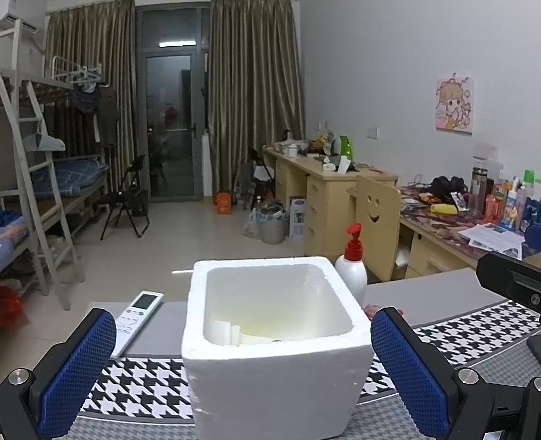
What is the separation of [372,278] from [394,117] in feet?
3.769

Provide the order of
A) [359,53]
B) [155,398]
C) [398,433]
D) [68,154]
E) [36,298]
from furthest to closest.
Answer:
1. [68,154]
2. [359,53]
3. [36,298]
4. [155,398]
5. [398,433]

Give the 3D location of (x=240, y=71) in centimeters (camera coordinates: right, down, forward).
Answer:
(-34.0, -181.6, 347.5)

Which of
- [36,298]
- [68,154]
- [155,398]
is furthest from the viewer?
[68,154]

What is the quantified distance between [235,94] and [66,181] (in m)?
2.199

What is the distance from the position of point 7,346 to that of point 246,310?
1682 mm

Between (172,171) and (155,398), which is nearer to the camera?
(155,398)

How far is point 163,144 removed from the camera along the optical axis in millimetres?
3724

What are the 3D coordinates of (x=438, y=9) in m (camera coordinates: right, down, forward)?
(1.023, -1.219, 1.303)

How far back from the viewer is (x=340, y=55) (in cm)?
262.7

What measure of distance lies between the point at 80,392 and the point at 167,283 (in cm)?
208.5

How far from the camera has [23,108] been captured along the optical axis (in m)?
2.355

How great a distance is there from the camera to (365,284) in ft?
1.399

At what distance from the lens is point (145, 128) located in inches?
140.06

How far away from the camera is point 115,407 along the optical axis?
311 mm

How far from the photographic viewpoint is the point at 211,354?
0.751 ft

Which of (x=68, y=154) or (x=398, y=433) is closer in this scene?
(x=398, y=433)

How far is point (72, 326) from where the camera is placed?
1440 mm

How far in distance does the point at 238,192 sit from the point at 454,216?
277.1cm

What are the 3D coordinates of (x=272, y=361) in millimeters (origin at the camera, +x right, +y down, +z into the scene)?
(3, 115, 233)

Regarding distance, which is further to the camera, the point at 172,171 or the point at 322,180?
the point at 172,171

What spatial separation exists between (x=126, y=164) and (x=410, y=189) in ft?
10.488

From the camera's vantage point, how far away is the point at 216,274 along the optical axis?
37.3 cm
